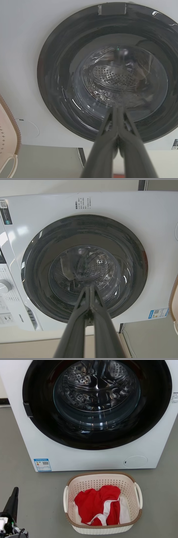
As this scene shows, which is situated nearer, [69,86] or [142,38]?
[142,38]

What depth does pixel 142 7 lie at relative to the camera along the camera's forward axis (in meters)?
0.369

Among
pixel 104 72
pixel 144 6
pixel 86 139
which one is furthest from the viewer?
pixel 86 139

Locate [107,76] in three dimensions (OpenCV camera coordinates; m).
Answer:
(0.064, -0.041, 0.550)

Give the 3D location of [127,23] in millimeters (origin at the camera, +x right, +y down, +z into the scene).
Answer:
(96, -162, 390)

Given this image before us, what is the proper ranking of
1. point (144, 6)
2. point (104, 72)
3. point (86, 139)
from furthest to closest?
point (86, 139) → point (104, 72) → point (144, 6)

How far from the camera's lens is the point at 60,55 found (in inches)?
18.98

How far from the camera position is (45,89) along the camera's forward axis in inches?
21.27

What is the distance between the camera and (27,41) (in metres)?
0.503

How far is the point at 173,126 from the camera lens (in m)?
0.505

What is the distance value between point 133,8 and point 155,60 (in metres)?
0.154

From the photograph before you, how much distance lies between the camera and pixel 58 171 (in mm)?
1242

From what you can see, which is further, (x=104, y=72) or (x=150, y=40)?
(x=104, y=72)

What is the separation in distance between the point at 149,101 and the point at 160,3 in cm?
30.4

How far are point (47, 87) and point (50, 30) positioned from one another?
17.2 centimetres

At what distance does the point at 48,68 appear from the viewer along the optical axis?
50.4cm

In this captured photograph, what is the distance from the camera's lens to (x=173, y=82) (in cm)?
45.0

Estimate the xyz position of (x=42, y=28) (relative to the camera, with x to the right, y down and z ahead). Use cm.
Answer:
(-12.2, -16.3, 47.2)

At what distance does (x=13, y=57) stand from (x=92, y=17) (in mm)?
289

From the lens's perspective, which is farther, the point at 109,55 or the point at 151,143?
the point at 151,143

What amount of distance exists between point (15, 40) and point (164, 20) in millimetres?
417

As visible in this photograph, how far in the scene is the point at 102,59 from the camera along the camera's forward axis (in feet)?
1.685

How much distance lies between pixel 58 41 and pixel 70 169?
135.8 cm
